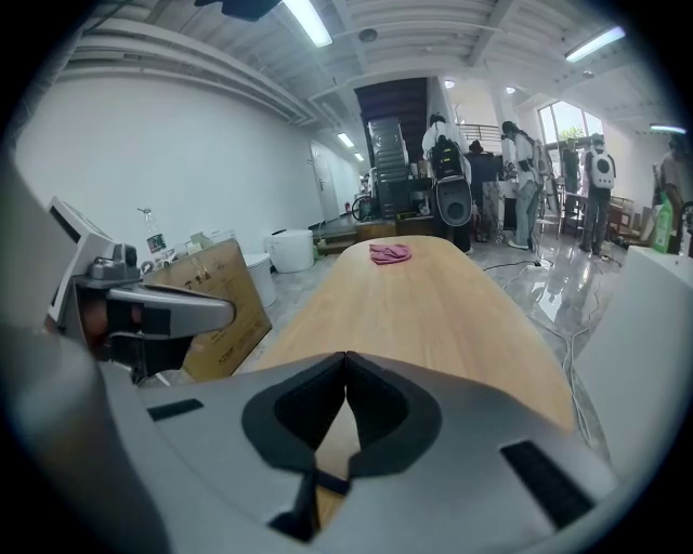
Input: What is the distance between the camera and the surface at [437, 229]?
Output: About 158.5 centimetres.
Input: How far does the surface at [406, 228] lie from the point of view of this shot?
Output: About 221.3 centimetres.
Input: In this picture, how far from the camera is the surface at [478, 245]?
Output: About 169.5 centimetres.
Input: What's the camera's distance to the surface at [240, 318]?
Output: About 80.2 centimetres.
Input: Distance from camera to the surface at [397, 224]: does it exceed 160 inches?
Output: No.
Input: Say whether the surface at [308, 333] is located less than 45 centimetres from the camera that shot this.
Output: Yes.
